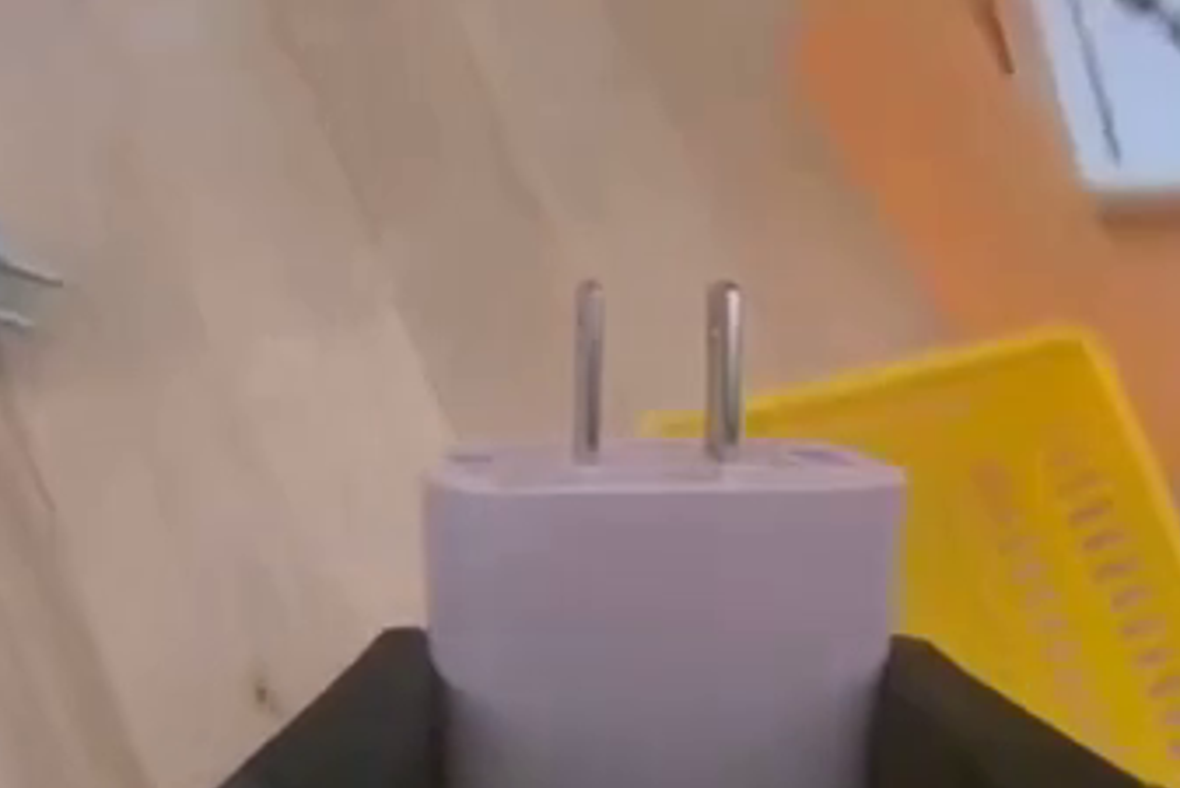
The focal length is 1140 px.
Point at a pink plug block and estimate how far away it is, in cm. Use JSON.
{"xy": [656, 695], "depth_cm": 9.4}
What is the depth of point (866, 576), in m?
0.09
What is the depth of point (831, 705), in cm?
9.5
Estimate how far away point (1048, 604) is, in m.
0.28
